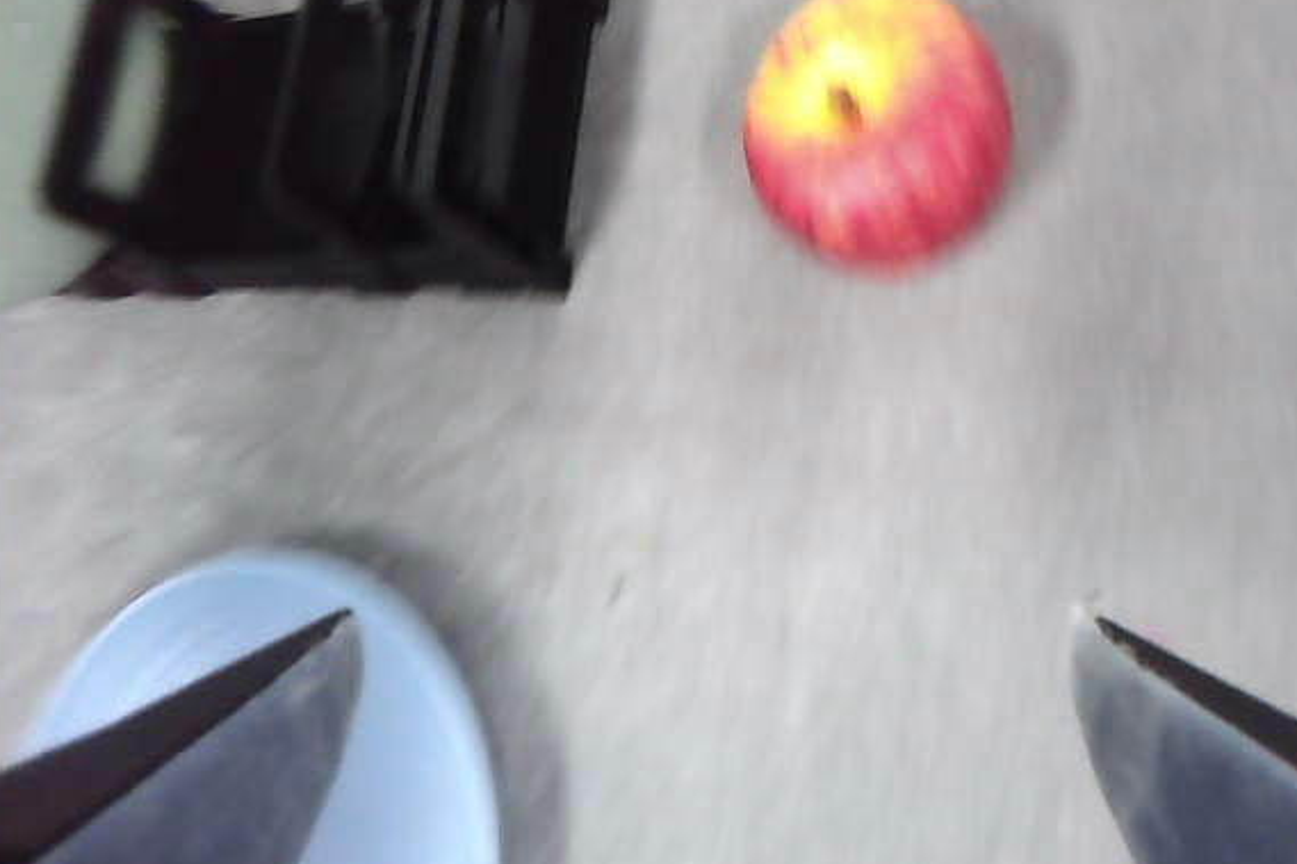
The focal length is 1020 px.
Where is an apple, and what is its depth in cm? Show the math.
Position in the image: (876, 135)
Edge pixels: (781, 27), (976, 222)
Size in pixels = sqrt((976 - 781)^2 + (222 - 27)^2) = 276 px
Real size: about 7.7 cm
Distance from the camera = focal length * real size / size in pixels = 1020 * 7.7 / 276 = 28.5 cm
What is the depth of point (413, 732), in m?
0.342
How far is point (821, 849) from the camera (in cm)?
29.8
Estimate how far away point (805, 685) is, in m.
0.309
